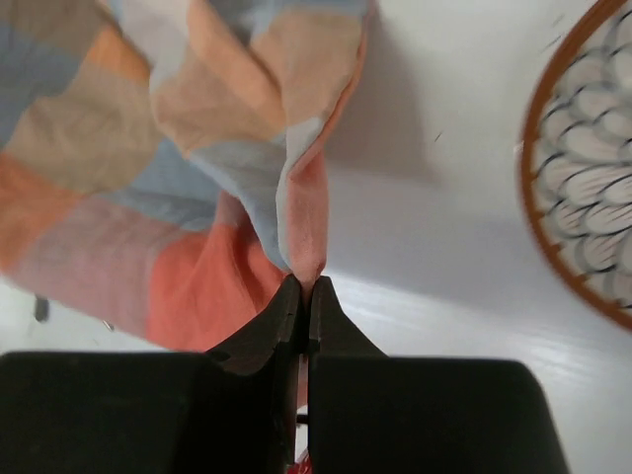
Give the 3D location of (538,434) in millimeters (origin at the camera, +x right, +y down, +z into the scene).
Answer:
(16, 15, 30)

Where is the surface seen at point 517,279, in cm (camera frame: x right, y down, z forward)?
(12.7, 3.0, 25.3)

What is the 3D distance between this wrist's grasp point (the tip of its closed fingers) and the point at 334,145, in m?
0.152

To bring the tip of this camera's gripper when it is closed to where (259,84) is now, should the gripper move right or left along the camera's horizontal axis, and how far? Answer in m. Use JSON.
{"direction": "left", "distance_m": 0.036}

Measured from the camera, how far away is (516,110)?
0.231 meters

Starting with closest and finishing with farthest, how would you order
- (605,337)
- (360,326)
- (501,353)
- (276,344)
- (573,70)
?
1. (276,344)
2. (573,70)
3. (605,337)
4. (501,353)
5. (360,326)

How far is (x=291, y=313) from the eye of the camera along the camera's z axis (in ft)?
0.337

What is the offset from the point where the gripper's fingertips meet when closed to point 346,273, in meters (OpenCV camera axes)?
(0.022, 0.011, 0.147)

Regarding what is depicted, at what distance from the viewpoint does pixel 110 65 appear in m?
0.315

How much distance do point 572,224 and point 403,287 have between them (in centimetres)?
11.4

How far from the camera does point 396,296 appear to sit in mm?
288

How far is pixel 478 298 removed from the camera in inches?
10.36

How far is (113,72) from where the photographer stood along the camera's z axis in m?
0.314

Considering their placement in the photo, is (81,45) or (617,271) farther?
(81,45)

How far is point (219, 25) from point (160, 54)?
0.201ft

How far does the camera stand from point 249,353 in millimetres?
77

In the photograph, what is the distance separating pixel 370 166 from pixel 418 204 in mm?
42

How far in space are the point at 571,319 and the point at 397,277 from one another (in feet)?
0.372

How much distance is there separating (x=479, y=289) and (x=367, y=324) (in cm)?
8.9

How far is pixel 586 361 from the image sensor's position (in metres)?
0.249

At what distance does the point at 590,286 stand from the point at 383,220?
12.8 centimetres

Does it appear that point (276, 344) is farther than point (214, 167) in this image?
No

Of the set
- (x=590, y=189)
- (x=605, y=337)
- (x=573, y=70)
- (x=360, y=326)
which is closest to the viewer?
(x=573, y=70)

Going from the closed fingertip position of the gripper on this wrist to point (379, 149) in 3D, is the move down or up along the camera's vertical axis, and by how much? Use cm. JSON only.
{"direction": "up", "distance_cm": 7.7}

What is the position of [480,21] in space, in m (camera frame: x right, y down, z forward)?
(0.093, -0.127, 0.228)

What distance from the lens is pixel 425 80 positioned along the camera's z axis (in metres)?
0.246

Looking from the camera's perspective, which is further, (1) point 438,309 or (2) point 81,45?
(2) point 81,45
